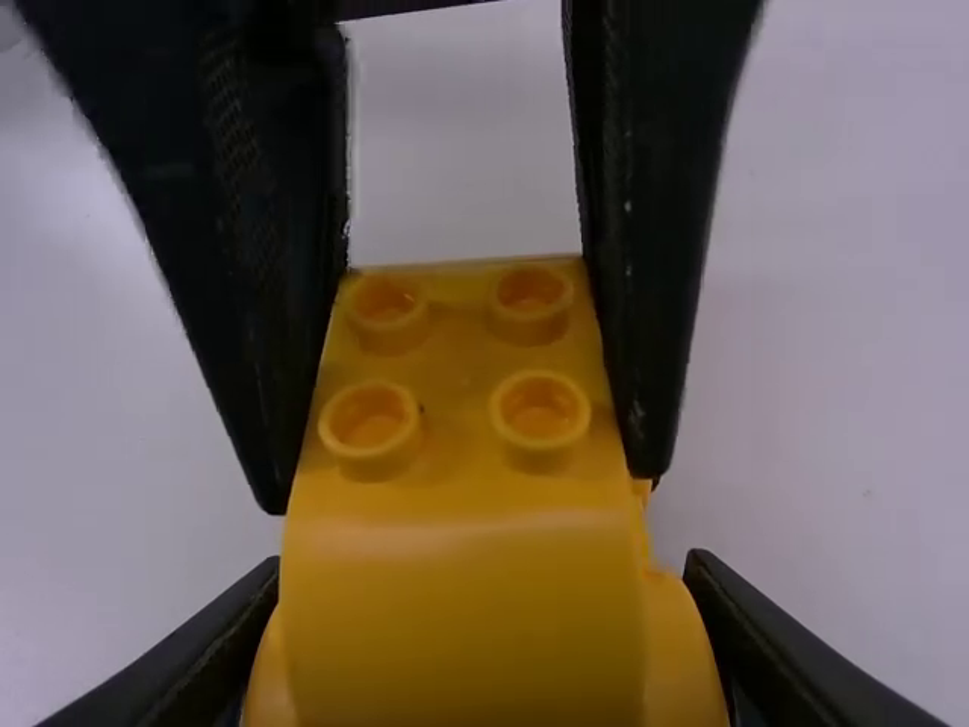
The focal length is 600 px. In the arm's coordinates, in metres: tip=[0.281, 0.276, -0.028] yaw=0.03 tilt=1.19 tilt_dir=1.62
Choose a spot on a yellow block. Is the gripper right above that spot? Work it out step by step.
Yellow block: at (462, 606)
Where the gripper would land: (490, 588)
Error right in the picture ≈ -0.001 m
Error up in the picture ≈ -0.016 m
Picture right, in the arm's axes = (cos(yaw), sin(yaw)) = (cos(0.03), sin(0.03)) = (1.000, 0.030)
Picture up, in the arm's axes = (-sin(yaw), cos(yaw)) = (-0.030, 1.000)
Move = error right × picture right + error up × picture up = -0.001 × (1.000, 0.030) + (-0.016) × (-0.030, 1.000) = (-0.001, -0.016) m
Target = tip + move = (0.281, 0.276) + (-0.001, -0.016) = (0.280, 0.260) m
Distance to move = √((-0.001)² + (-0.016)²) = 0.016 m
Lined up (within 0.02 m)? 0.016 < 0.02, so yes
